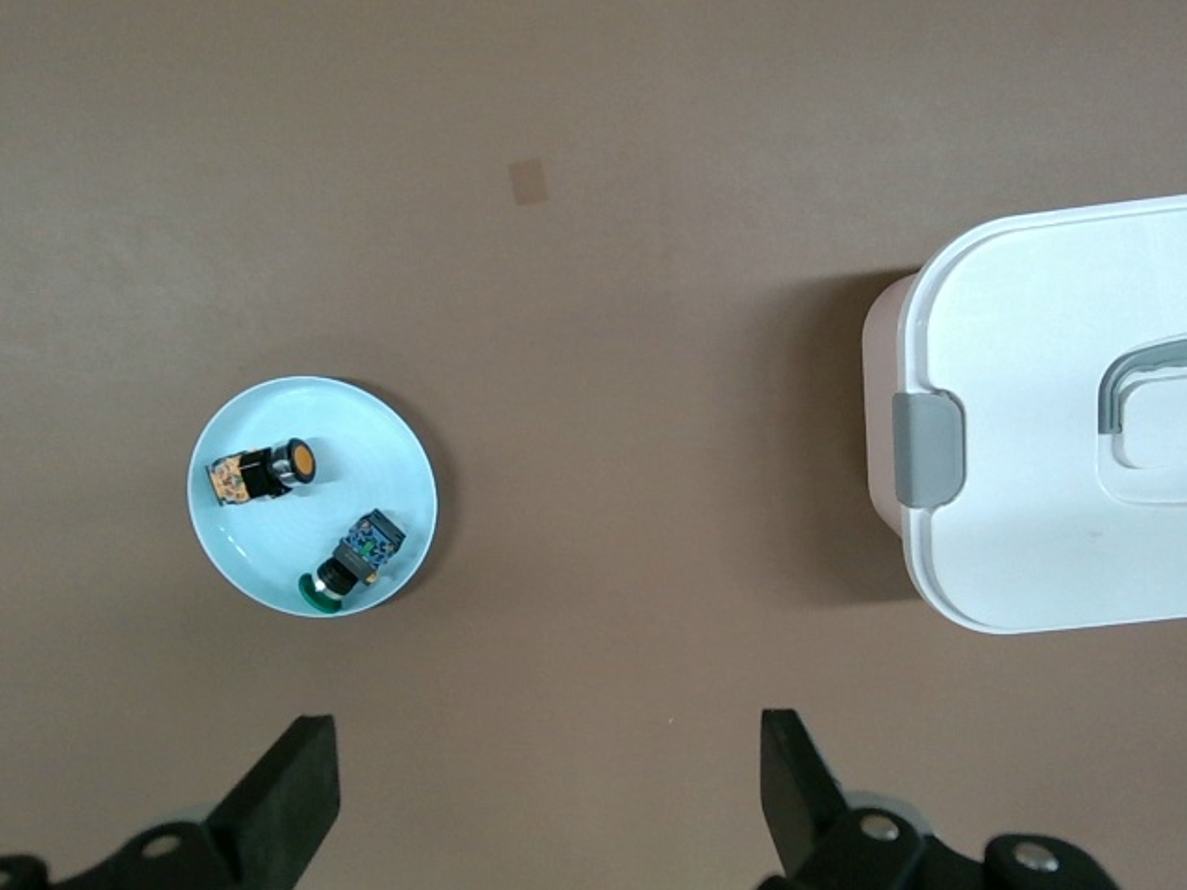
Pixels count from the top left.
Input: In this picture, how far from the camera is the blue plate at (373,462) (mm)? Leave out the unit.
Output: 545
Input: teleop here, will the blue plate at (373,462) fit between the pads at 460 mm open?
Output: Yes
